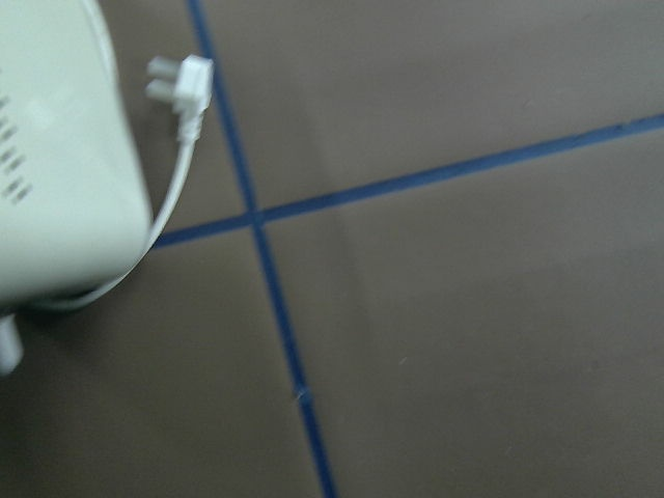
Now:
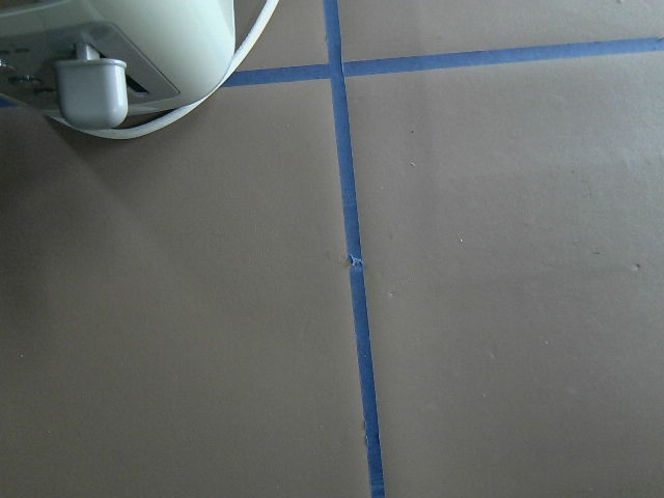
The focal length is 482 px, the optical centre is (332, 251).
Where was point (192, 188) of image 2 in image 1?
[141, 348]
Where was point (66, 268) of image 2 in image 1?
[45, 432]
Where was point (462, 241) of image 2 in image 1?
[402, 364]
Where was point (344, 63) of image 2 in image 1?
[261, 211]
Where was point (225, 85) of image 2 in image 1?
[152, 250]
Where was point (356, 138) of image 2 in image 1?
[284, 280]
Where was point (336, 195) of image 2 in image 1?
[273, 336]
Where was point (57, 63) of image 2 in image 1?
out of view
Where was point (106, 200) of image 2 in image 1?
[69, 369]
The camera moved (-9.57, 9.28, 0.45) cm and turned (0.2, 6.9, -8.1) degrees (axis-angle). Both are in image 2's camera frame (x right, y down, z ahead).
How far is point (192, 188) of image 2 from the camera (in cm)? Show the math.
In image 1: (141, 348)
Lens distortion: small
With the camera's turn undone = (141, 348) rotated by (-0.2, -6.9, 8.1) degrees = (57, 322)
Disparity in x = 57 - 192 = -135 px
Pixels from centre = 57 - 332 = -275 px
Depth = (focal length × move right - pixels from centre × move ahead) / disparity = (482 × (-9.57) - (-275) × 0.45) / (-135) = (-4612.74 - (-123.75)) / (-135) = -4488.99 / (-135) = 33.3 cm
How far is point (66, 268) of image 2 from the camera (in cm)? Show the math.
In image 1: (45, 432)
Lens distortion: small
With the camera's turn undone = (45, 432) rotated by (-0.2, -6.9, 8.1) degrees = (-66, 400)
Disparity in x = -66 - 66 = -132 px
Pixels from centre = -66 - 332 = -398 px
Depth = (focal length × move right - pixels from centre × move ahead) / disparity = (482 × (-9.57) - (-398) × 0.45) / (-132) = (-4612.74 - (-179.1)) / (-132) = -4433.64 / (-132) = 33.6 cm
